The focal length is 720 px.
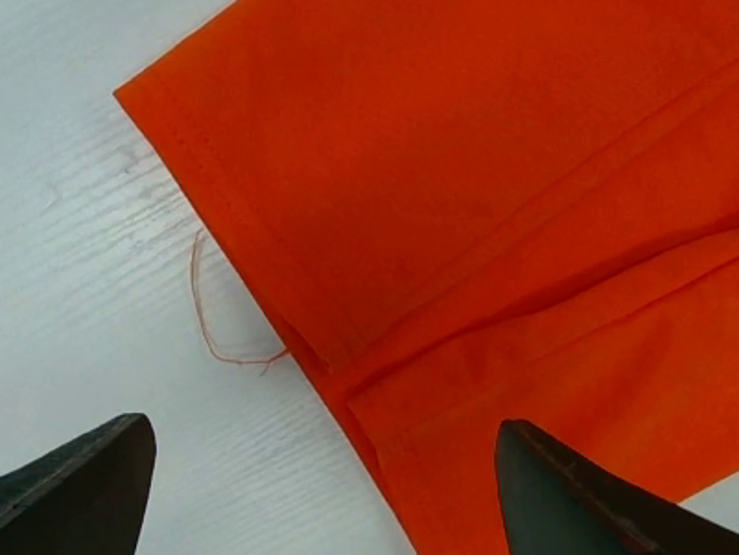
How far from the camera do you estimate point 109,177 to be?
0.837 feet

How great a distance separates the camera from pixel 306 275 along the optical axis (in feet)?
0.845

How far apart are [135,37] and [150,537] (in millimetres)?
184

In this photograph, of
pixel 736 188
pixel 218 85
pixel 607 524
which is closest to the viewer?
pixel 607 524

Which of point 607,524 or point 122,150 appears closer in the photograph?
point 607,524

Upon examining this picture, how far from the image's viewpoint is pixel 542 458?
116 mm

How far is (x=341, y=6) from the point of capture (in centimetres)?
24.9

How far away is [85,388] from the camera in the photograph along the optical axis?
263 millimetres

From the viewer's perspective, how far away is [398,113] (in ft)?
0.831

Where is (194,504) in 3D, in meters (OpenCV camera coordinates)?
(-0.068, 0.088, 0.271)

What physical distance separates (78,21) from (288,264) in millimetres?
108

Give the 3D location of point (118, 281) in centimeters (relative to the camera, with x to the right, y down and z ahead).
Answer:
(-9.1, 0.2, 25.9)

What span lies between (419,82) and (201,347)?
0.122 meters

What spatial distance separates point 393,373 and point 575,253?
0.079 metres

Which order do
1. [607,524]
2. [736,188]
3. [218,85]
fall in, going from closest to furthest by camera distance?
[607,524] < [218,85] < [736,188]

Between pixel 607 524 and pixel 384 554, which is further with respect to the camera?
pixel 384 554

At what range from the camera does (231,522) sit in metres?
0.272

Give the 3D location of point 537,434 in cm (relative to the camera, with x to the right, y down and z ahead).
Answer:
(3.1, 2.9, 13.0)

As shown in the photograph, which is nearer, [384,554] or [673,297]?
[673,297]

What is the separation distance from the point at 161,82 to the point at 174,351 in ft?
0.308

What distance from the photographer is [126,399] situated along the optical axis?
0.264m

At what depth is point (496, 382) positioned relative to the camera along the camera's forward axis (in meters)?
0.260

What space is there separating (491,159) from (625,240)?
59 mm
